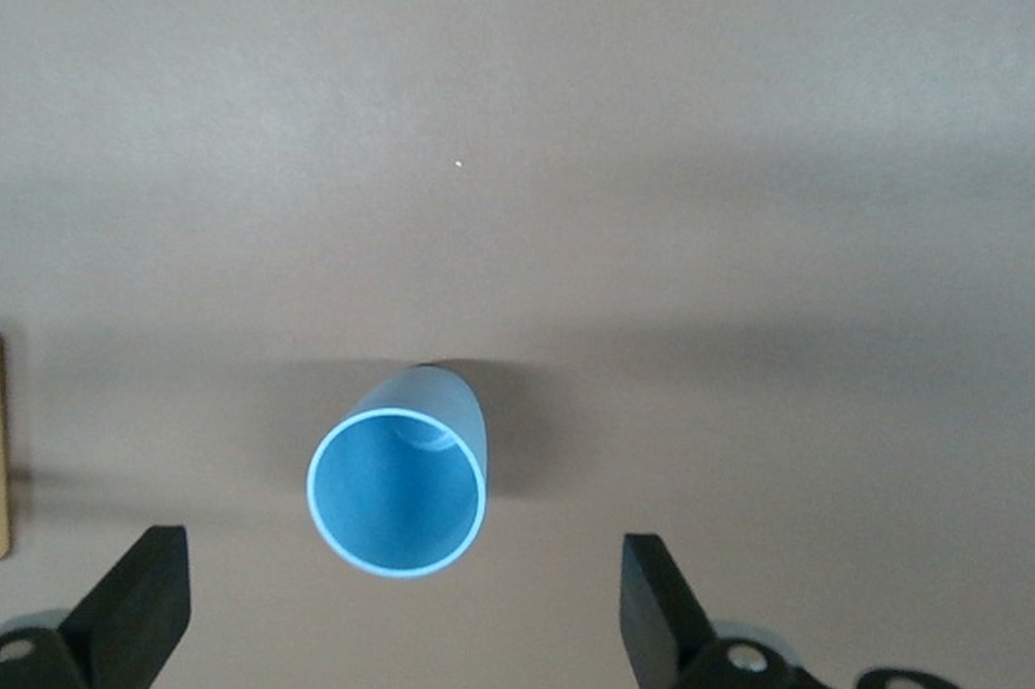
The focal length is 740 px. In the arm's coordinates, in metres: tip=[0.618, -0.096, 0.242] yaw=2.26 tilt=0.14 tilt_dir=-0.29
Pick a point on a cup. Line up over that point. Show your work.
Cup: at (397, 477)
Where the gripper would land: (485, 332)
Error right in the image: about -0.046 m
Error up in the image: about -0.073 m
Image right, in the arm's axes = (cos(yaw), sin(yaw)) = (cos(2.26), sin(2.26)) = (-0.636, 0.772)
Image up, in the arm's axes = (-sin(yaw), cos(yaw)) = (-0.772, -0.636)
Move = error right * image right + error up * image up = -0.046 * (-0.636, 0.772) + (-0.073) * (-0.772, -0.636) = (0.086, 0.011) m
Goal = tip + move = (0.618, -0.096) + (0.086, 0.011) = (0.704, -0.085) m
Length of the move = sqrt(0.086^2 + 0.011^2) = 0.087 m
Lined up already (within 0.02 m)? 0.087 >= 0.02, so no
